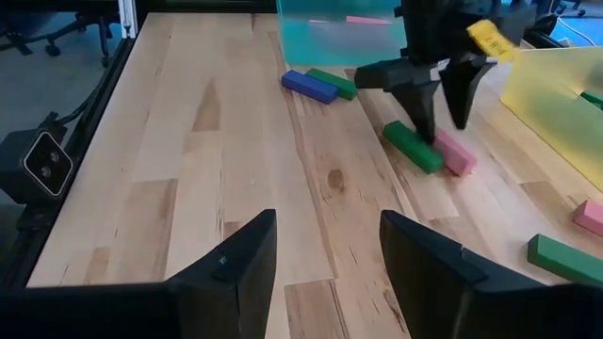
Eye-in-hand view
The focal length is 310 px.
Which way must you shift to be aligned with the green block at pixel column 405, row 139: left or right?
right

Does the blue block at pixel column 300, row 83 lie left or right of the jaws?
left

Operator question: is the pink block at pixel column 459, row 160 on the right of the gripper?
yep

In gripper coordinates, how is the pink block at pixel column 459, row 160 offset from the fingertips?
15.2 cm to the right / 5.0 cm down / 21.5 cm forward

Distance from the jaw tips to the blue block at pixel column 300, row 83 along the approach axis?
approximately 32.2 cm

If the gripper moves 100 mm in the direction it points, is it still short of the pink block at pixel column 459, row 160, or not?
yep

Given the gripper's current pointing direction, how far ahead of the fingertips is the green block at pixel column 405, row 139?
approximately 23.9 cm

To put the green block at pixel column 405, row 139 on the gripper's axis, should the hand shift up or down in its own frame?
down

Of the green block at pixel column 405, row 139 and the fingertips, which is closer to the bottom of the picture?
the fingertips

